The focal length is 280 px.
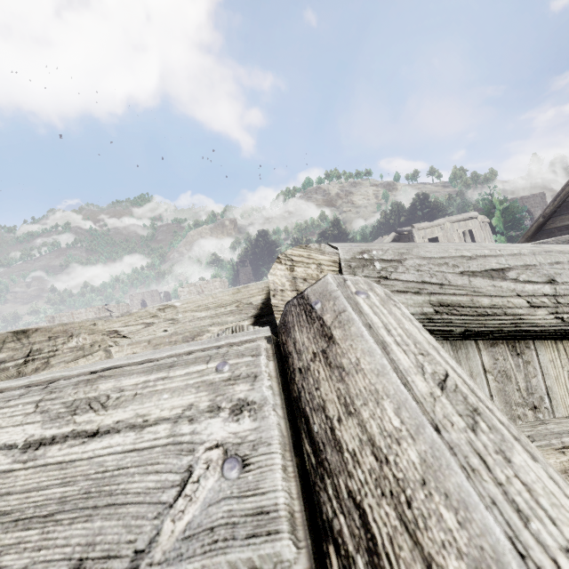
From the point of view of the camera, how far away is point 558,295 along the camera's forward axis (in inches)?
42.8

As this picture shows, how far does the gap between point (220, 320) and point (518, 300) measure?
2.87 meters

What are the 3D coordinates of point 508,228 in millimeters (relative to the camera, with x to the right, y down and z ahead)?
(17618, -4361, 22328)

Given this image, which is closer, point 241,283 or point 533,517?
point 533,517

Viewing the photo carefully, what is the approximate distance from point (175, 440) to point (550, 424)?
140 centimetres

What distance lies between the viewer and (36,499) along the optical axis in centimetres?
58

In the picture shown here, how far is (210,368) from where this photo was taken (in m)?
0.83

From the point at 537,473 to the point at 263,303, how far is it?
120 inches

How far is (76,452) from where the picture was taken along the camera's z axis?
66cm

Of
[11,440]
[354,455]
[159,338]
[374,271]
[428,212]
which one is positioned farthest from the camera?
[428,212]

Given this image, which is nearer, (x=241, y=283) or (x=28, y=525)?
(x=28, y=525)

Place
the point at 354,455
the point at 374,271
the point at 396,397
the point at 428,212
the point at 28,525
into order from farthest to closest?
the point at 428,212 → the point at 374,271 → the point at 28,525 → the point at 396,397 → the point at 354,455

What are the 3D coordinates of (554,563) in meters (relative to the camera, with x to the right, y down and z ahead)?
(0.29, 0.30, 0.31)

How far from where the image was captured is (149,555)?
18.5 inches

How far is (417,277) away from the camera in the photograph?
1.08 meters

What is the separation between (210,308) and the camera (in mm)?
3393

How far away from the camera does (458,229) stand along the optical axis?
18.9 metres

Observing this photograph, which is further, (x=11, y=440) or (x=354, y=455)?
(x=11, y=440)

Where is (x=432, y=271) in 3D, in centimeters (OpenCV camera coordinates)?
(57, -5, 109)

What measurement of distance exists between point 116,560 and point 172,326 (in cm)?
310

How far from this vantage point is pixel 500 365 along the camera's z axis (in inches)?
45.9

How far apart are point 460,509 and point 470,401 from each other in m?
0.18

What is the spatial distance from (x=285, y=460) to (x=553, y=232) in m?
12.8
